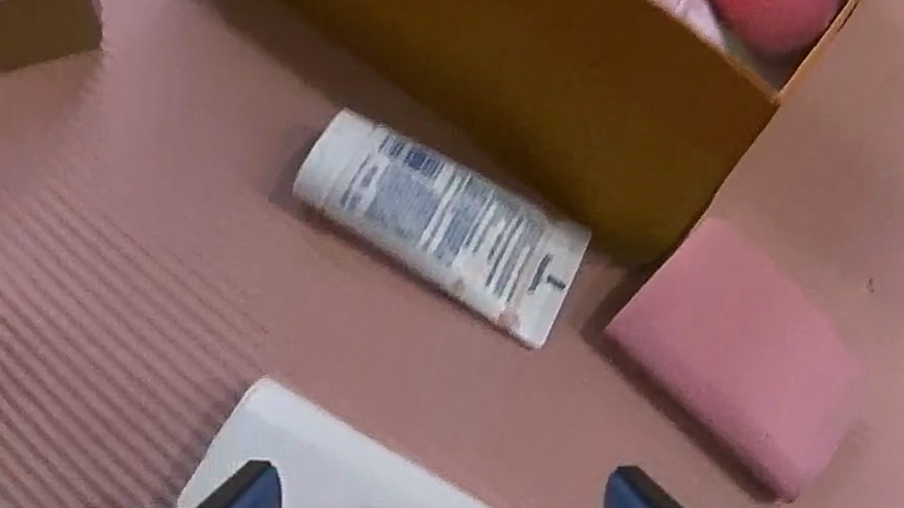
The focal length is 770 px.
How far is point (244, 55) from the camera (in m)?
0.323
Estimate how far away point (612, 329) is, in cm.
27.8
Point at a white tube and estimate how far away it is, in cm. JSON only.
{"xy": [443, 220], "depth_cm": 27.8}
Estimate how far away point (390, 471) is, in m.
0.236
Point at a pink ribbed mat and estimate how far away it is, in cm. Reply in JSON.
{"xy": [127, 180], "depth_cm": 28.7}
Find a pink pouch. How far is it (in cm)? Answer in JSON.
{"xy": [742, 365], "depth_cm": 27.2}
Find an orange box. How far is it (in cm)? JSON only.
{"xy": [459, 15], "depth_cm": 27.2}
